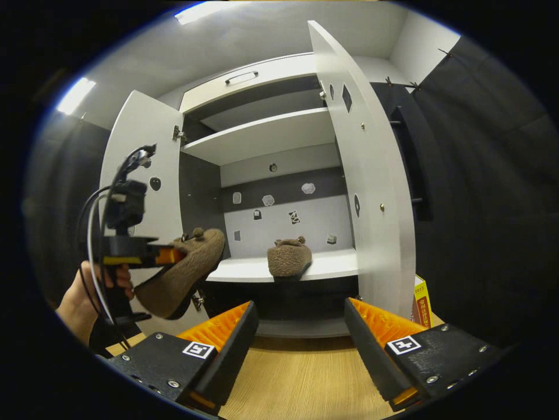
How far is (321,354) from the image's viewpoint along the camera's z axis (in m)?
0.385

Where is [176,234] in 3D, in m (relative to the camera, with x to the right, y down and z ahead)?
(-0.305, 0.077, 0.482)

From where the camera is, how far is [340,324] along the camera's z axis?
405mm

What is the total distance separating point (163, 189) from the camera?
453 mm

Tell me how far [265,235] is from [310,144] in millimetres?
460

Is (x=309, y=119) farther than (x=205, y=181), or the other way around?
(x=205, y=181)

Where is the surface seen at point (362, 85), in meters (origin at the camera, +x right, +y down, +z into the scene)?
(0.082, -0.149, 0.138)

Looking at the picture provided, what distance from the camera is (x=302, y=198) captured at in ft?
2.393

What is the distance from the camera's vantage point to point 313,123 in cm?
51.7

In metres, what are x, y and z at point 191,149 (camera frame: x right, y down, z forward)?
(-0.300, -0.232, 0.550)

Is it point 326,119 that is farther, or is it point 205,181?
point 205,181

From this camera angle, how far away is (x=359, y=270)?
0.343 meters

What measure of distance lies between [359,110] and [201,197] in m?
0.615

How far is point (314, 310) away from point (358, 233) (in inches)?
15.36

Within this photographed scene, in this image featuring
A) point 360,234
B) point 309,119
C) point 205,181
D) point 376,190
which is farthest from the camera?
point 205,181

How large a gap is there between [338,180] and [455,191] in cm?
58.6

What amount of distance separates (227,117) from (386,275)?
2.496 feet

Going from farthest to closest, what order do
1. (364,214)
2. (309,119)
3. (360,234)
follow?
(309,119)
(360,234)
(364,214)

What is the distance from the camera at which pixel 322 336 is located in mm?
380

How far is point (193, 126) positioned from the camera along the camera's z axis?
591 millimetres

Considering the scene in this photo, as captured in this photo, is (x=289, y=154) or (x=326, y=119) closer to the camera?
(x=326, y=119)

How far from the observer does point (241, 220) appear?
2.585ft

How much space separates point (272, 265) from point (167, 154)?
1.547 ft
